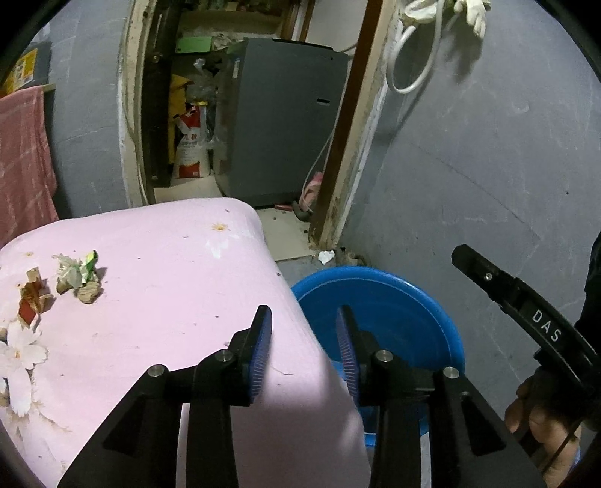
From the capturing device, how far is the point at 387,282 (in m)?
0.362

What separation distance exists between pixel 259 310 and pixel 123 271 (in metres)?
0.143

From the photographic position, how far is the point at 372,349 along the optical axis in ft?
0.274

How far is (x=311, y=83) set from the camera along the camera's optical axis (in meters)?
0.825

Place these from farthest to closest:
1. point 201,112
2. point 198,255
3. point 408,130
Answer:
point 201,112, point 408,130, point 198,255

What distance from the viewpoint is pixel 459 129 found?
0.475 meters

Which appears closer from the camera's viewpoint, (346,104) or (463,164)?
(463,164)

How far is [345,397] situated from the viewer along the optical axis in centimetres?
12.8

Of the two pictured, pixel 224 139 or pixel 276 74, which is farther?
pixel 224 139

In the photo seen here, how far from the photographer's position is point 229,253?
0.201 meters

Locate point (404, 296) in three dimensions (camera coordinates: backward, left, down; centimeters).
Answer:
(-35.3, -17.1, 7.3)

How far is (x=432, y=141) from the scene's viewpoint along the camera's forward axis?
0.575m

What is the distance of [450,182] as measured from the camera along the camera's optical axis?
1.813 ft

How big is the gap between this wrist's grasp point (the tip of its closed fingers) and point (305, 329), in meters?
0.038

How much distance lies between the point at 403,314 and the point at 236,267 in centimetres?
30.2

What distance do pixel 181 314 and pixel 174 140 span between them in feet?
4.907

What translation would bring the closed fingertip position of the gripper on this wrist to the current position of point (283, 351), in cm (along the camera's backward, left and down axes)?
(-0.9, 1.2, 3.0)

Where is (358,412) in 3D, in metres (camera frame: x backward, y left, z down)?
(-0.126, -0.038, 0.109)

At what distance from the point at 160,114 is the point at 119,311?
4.366 ft

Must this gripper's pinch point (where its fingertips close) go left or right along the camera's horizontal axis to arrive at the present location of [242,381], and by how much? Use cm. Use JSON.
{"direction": "left", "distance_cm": 2.1}

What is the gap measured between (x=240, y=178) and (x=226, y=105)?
15.16 inches

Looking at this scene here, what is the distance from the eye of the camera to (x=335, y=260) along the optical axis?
0.996 meters

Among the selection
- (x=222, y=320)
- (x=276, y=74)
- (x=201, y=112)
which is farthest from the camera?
(x=201, y=112)

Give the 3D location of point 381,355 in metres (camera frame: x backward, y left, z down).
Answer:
(-0.077, -0.030, 0.039)

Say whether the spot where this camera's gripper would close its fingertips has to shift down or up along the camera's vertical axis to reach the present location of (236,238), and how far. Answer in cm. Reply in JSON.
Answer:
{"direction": "up", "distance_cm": 4.8}

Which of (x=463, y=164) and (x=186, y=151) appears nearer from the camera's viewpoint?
(x=463, y=164)

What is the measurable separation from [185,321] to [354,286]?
28.2 cm
